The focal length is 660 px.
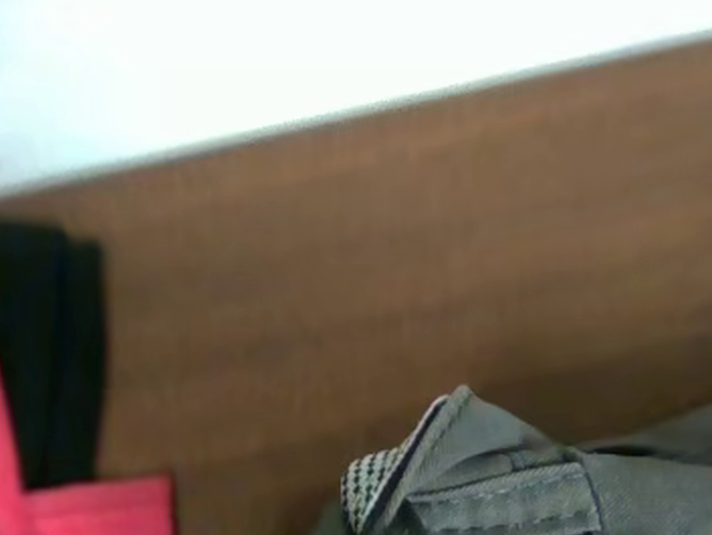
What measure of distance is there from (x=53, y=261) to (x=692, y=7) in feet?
1.067

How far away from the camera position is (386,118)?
0.325m

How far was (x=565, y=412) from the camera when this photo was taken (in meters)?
0.267

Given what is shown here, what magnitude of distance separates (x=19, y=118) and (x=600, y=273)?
0.854 ft

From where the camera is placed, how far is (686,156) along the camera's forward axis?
12.13 inches

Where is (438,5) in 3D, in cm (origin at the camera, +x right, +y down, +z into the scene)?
(3.5, -11.0, 28.1)

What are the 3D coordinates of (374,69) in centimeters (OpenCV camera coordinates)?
(0.9, -9.1, 30.8)

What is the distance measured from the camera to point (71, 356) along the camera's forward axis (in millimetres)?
280

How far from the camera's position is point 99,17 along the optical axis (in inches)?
9.78

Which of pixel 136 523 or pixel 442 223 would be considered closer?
pixel 136 523

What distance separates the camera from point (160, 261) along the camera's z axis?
0.993ft

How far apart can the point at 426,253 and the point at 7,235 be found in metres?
0.191

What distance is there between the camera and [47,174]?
1.059 feet

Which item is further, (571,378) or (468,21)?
(468,21)

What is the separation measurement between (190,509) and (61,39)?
0.188 metres

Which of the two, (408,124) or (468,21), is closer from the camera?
(468,21)

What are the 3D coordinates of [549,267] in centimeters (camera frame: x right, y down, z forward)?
(8.7, 0.0, 29.1)

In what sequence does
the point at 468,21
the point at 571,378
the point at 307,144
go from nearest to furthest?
the point at 571,378
the point at 468,21
the point at 307,144

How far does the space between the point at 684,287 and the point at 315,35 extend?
0.194 metres

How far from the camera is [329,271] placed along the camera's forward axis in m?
0.296

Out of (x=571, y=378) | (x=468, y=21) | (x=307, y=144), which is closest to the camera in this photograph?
(x=571, y=378)

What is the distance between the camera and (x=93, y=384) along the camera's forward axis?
27.7cm

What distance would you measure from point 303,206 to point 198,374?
9.0 cm
